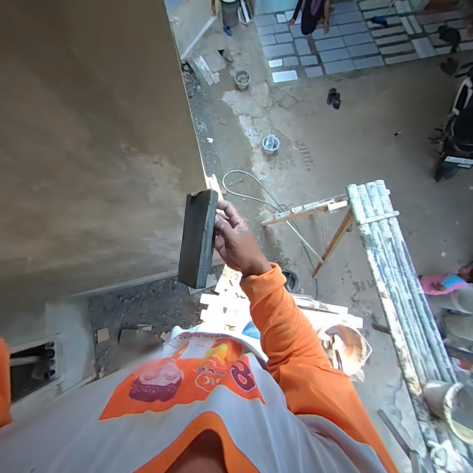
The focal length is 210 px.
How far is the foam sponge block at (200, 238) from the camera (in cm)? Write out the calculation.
Opposite edges: (205, 189), (193, 289)
Real span ≈ 16.1 cm
Apparent span = sqrt((205 - 193)^2 + (289 - 189)^2) = 101 px
Distance from the camera = focal length * real span / apparent span = 210 * 16.1 / 101 = 33.5 cm
